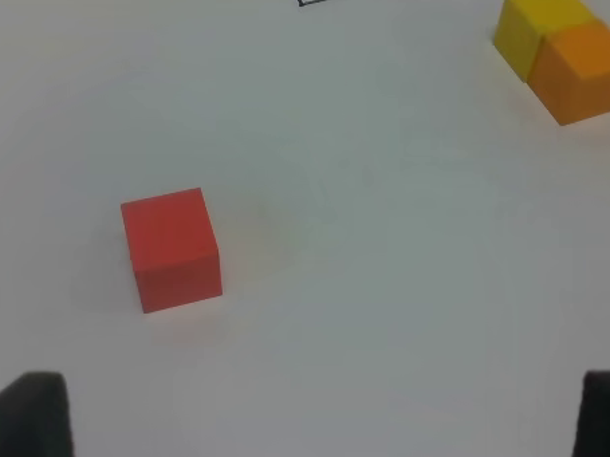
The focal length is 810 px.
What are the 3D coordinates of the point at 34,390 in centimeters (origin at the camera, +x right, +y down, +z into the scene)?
(-3.7, 2.2, 11.3)

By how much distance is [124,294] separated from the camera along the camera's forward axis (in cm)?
41.2

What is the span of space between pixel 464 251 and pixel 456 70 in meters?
0.14

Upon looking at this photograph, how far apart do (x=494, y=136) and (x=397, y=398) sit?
0.18m

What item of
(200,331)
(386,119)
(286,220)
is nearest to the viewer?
(200,331)

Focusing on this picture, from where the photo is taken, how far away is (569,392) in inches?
15.26

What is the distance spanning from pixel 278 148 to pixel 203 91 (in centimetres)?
6.4

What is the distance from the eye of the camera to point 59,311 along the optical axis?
1.331 feet

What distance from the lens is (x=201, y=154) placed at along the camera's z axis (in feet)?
1.52

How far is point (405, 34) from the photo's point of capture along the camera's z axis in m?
0.53

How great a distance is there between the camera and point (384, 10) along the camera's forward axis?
0.54 meters

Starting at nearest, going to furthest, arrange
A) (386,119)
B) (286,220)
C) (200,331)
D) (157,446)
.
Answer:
(157,446) → (200,331) → (286,220) → (386,119)

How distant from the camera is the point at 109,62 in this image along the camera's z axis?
505 millimetres

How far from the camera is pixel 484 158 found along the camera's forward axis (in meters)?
0.47

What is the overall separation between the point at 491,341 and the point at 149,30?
0.29 metres

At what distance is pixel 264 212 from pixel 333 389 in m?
0.11

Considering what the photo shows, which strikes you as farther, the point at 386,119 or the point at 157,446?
the point at 386,119

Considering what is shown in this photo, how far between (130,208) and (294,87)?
0.496 feet

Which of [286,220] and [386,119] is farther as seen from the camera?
[386,119]

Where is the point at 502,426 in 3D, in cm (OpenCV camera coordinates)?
(9.0, 9.1, 37.7)

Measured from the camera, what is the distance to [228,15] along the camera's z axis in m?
0.53

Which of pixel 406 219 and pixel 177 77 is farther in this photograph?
pixel 177 77

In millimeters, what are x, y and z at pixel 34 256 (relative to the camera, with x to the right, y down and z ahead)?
(-140, 14, 424)
